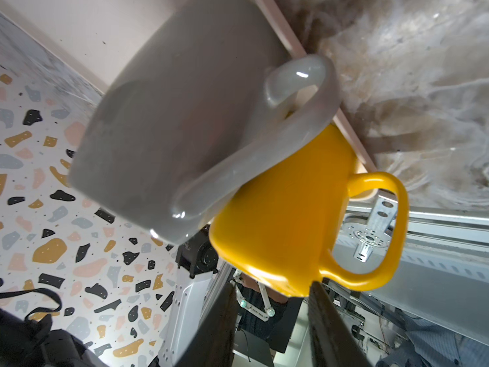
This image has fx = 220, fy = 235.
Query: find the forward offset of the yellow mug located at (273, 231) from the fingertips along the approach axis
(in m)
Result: ~0.031 m
